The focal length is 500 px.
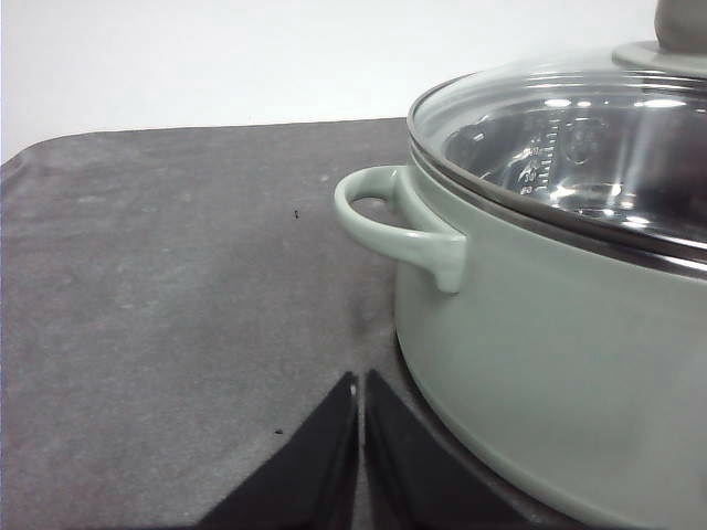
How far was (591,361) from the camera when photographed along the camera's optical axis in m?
0.16

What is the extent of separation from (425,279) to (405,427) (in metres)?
0.12

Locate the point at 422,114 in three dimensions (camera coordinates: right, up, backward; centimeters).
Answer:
(2.7, 7.4, -24.7)

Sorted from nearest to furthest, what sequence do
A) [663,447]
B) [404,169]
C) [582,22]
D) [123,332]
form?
[663,447] < [404,169] < [123,332] < [582,22]

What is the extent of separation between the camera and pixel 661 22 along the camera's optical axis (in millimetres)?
248

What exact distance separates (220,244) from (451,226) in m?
0.29

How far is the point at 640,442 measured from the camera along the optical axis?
160 mm

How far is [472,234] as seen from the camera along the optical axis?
0.17m

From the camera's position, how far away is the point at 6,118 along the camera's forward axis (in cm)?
67.1

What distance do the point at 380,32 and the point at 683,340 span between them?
0.63 m

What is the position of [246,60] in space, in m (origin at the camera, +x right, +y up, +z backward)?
(-0.161, 0.272, -0.671)

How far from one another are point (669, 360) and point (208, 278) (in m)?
0.32

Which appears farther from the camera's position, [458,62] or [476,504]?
[458,62]

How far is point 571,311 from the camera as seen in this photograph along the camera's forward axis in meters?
0.15

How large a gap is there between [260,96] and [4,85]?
12.79 inches

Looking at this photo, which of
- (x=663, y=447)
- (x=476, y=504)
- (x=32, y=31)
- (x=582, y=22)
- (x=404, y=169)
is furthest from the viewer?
(x=582, y=22)

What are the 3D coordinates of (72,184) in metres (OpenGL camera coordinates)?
(-0.320, 0.086, -0.546)

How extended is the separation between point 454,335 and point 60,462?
0.21 metres

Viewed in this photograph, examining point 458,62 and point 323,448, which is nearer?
point 323,448

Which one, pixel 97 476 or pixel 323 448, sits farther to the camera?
pixel 97 476

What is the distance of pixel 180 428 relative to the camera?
267 mm

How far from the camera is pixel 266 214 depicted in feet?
1.56

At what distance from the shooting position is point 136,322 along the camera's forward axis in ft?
1.12
